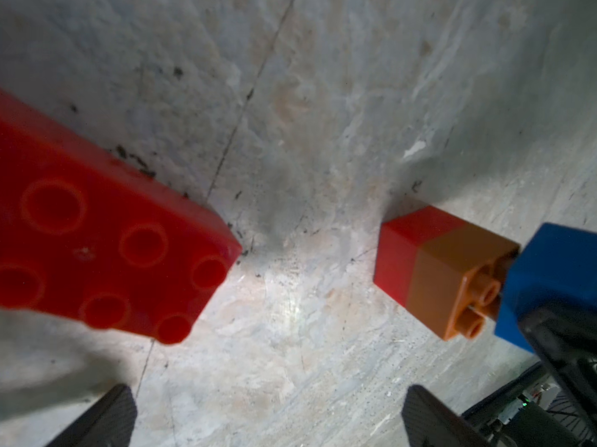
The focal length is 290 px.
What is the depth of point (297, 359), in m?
0.139
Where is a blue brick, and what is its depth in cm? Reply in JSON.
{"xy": [562, 276], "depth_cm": 9.3}
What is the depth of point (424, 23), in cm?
9.3
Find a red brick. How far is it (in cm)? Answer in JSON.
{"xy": [400, 254], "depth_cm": 12.1}
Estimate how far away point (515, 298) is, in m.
0.101
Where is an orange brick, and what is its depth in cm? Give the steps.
Location: (448, 280)
Edge pixels: (439, 335), (476, 226)
Size in pixels = √((476 − 439)² + (335 − 226)²) = 115 px
Actual size ≈ 4.5 cm
Distance = focal length × actual size ÷ size in pixels = 290 × 4.5 ÷ 115 = 11.3 cm
